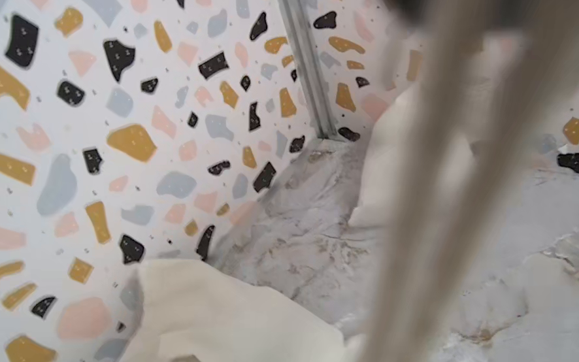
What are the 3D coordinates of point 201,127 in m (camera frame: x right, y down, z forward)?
(-0.116, -0.066, 0.637)

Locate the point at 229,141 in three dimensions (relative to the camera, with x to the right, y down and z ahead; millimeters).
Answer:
(-83, -51, 678)

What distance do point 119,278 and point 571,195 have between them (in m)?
0.588

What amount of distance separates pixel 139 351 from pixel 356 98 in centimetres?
50.0

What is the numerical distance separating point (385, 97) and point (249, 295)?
16.69 inches

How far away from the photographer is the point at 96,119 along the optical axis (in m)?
0.528

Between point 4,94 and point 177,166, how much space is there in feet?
0.668

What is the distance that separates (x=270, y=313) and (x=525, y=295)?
0.918 ft

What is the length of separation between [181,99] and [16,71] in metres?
0.186

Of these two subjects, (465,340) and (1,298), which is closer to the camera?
(465,340)

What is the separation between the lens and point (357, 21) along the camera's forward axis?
69.2 centimetres

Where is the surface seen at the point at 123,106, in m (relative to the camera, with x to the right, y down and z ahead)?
(-0.187, -0.078, 0.551)

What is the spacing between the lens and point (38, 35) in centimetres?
47.7

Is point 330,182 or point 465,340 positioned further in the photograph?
point 330,182

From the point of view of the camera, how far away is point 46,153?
1.617 feet

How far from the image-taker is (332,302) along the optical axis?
52.1cm

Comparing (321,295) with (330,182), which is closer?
(321,295)

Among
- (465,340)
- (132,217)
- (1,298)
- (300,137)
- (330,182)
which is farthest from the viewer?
(300,137)

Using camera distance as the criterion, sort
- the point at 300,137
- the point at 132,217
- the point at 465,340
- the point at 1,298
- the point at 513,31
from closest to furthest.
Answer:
the point at 513,31
the point at 465,340
the point at 1,298
the point at 132,217
the point at 300,137

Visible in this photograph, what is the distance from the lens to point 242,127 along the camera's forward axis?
69.4 centimetres

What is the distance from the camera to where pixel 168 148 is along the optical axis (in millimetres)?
603

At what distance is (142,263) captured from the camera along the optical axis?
580mm

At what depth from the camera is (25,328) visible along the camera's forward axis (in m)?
0.492
